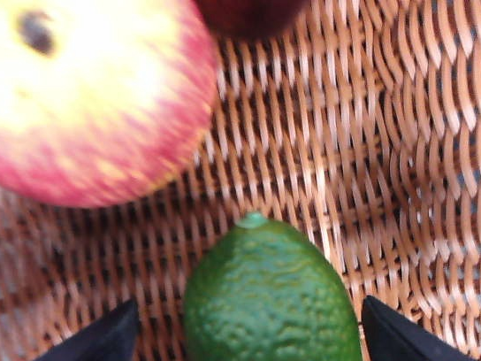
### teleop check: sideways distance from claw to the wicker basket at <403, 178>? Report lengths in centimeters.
Estimate: 5.7 centimeters to the right.

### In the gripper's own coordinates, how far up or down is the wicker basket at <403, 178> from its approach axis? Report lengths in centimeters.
You'd move 2.9 centimeters up.

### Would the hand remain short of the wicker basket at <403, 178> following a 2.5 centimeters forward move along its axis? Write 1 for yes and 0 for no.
1

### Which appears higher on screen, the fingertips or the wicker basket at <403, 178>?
In the picture, the wicker basket at <403, 178> appears higher than the fingertips.

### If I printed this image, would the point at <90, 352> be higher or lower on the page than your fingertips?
In the image, the point at <90, 352> appears lower than the fingertips.

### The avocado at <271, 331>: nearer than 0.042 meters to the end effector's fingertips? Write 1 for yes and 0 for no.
1

